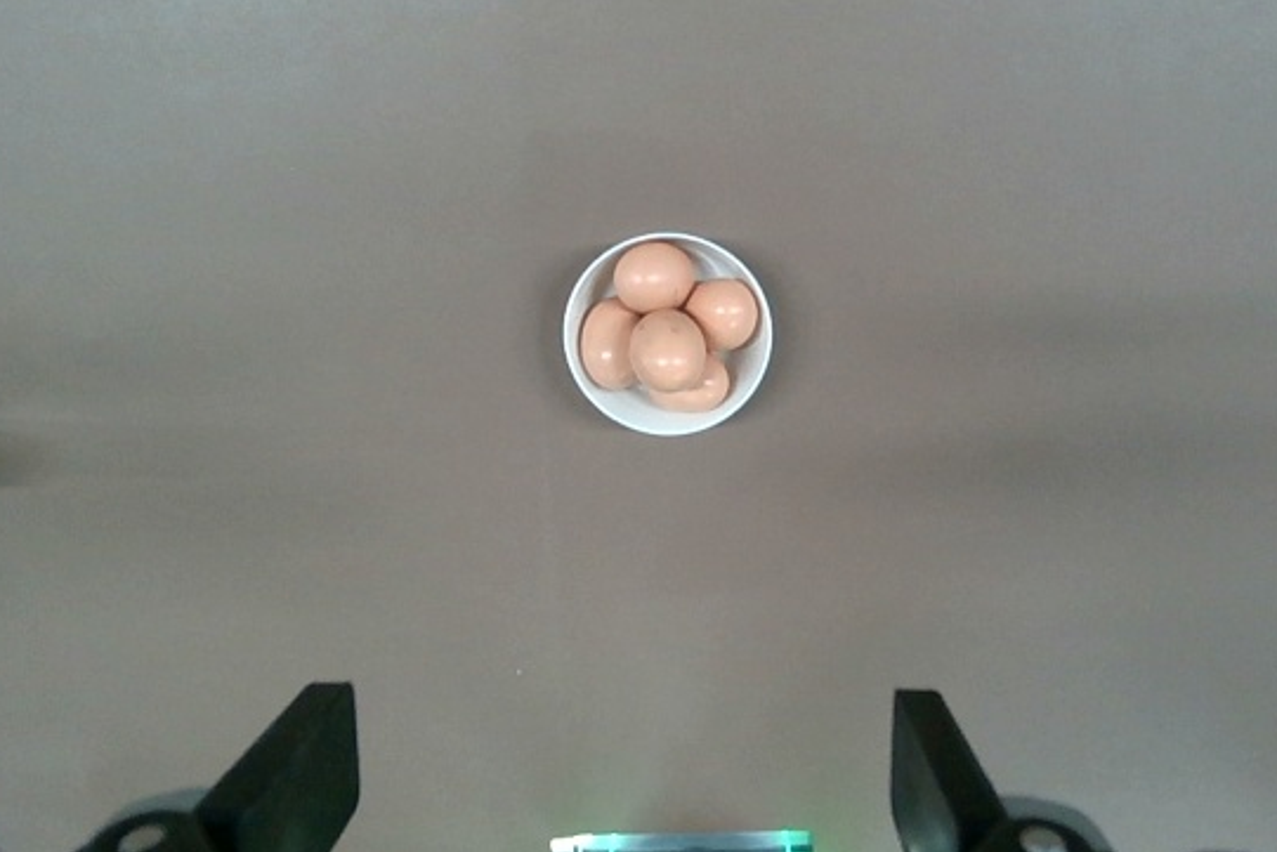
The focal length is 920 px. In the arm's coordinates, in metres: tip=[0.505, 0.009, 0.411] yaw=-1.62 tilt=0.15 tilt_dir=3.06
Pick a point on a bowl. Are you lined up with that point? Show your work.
Bowl: pixel (666, 336)
Going straight down, the gripper lands at: (669, 311)
Offset right in the picture ≈ -0.001 m
Offset up in the picture ≈ -0.011 m
Picture right, in the arm's axes = (cos(yaw), sin(yaw)) = (cos(-1.62), sin(-1.62)) = (-0.049, -0.999)
Picture up, in the arm's axes = (-sin(yaw), cos(yaw)) = (0.999, -0.049)
Move = offset right · picture right + offset up · picture up = -0.001 · (-0.049, -0.999) + (-0.011) · (0.999, -0.049) = (-0.011, 0.002) m
Target = tip + move = (0.505, 0.009) + (-0.011, 0.002) = (0.494, 0.011) m
Distance to move = √((-0.011)² + 0.002²) = 0.011 m
Lined up (within 0.02 m)? 0.011 < 0.02, so yes
